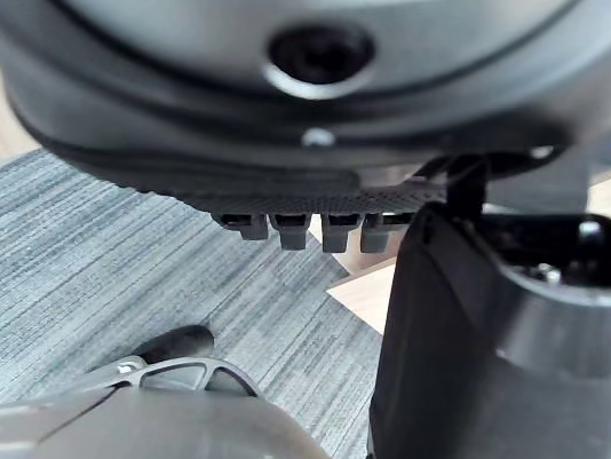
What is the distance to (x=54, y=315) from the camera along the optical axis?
514 millimetres

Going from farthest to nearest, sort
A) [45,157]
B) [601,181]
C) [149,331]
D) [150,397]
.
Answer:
[45,157] > [149,331] > [601,181] > [150,397]

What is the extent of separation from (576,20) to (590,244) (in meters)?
0.031

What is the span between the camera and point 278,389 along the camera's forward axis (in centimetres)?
58.5

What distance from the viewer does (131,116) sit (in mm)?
52

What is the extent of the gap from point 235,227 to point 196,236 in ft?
1.742

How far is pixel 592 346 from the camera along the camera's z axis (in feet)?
0.134

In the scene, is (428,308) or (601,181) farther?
(601,181)

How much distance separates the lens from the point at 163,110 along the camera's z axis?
51 mm

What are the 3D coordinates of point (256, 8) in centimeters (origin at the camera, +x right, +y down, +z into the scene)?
(-0.6, -2.6, 4.3)

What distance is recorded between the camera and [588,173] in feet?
0.164

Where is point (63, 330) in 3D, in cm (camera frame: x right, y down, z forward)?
(-35.8, 15.0, 51.1)

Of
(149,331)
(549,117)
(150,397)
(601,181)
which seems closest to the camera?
(549,117)

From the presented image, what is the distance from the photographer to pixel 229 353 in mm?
578

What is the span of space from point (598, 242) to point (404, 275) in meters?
0.032

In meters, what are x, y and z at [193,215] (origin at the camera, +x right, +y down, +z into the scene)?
(-0.206, -0.023, 0.642)

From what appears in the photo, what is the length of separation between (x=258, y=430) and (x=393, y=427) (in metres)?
0.028

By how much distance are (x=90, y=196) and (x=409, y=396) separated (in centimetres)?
65.6

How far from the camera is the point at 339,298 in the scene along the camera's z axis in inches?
26.70

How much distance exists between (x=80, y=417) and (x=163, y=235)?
576 mm

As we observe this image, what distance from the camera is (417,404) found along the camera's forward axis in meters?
0.060

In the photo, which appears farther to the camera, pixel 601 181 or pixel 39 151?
pixel 39 151

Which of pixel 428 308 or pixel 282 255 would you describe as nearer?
pixel 428 308
